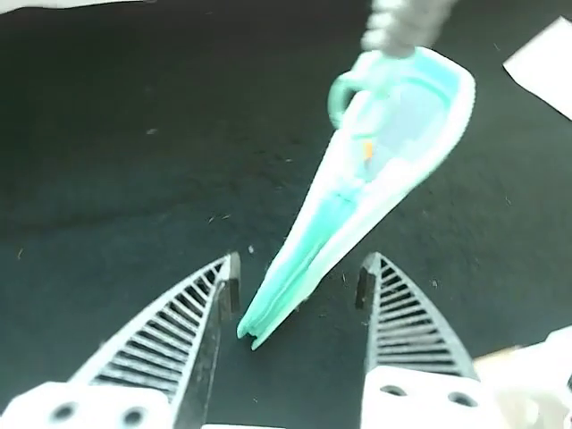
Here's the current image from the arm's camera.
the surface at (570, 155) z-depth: 311 mm
